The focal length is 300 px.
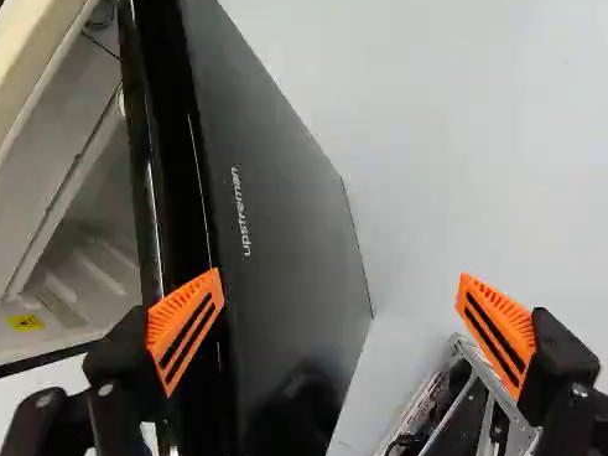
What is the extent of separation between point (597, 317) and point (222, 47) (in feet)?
3.52

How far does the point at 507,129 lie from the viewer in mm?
841

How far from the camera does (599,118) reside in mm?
763

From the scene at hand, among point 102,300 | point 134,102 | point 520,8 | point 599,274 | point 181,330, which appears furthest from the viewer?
point 520,8

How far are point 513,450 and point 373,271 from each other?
0.60m

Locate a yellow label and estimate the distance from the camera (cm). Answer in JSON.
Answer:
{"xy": [25, 322], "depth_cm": 41.1}

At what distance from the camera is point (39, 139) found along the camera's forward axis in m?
0.33

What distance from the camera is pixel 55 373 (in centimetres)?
119.9

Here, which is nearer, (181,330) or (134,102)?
(181,330)

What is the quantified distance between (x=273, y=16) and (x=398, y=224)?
0.94 meters

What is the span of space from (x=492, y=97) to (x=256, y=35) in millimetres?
896

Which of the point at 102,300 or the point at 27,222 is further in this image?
the point at 102,300

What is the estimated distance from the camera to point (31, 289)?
467 millimetres

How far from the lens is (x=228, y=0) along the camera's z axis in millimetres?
1206

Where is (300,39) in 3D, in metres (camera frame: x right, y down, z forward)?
(-0.012, -0.709, 1.092)

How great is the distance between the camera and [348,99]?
1.01 metres

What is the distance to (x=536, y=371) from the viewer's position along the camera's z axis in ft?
0.34

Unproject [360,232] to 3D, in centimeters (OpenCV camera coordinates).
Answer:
(18.7, 1.4, 94.5)
